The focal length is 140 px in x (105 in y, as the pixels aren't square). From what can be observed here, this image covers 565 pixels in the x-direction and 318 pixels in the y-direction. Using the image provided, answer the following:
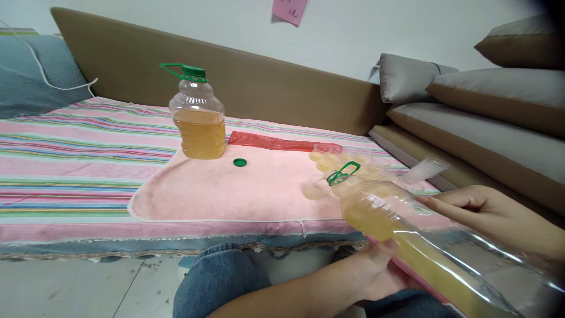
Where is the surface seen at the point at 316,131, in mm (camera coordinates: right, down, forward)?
(233, -228, 843)

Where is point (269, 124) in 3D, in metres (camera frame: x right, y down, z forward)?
(-0.039, -0.243, 0.743)

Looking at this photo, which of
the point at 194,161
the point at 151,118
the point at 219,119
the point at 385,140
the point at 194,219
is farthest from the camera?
the point at 385,140

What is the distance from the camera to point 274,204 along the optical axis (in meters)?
0.352

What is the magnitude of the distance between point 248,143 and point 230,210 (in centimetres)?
33.1

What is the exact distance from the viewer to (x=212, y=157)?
441mm

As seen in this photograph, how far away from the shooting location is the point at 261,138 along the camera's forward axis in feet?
1.947

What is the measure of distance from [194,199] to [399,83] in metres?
0.977

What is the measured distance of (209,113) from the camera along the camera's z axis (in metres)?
0.336

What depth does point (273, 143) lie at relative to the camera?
57.7cm

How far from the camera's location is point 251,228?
12.81 inches

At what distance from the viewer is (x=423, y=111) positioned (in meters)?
0.626

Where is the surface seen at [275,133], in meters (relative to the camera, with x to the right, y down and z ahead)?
(-0.008, -0.166, 0.679)

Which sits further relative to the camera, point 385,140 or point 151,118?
point 385,140

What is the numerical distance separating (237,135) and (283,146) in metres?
0.190

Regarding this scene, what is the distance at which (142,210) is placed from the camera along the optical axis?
278 mm

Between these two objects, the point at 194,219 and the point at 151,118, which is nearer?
the point at 194,219

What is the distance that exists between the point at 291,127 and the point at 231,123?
33.7 cm

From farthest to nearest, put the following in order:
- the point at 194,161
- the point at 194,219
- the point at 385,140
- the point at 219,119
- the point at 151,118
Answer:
the point at 385,140, the point at 151,118, the point at 194,161, the point at 219,119, the point at 194,219

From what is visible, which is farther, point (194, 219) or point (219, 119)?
point (219, 119)

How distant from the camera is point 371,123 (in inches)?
34.00

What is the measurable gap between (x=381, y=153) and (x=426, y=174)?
262mm

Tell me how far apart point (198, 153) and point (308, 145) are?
0.421 m
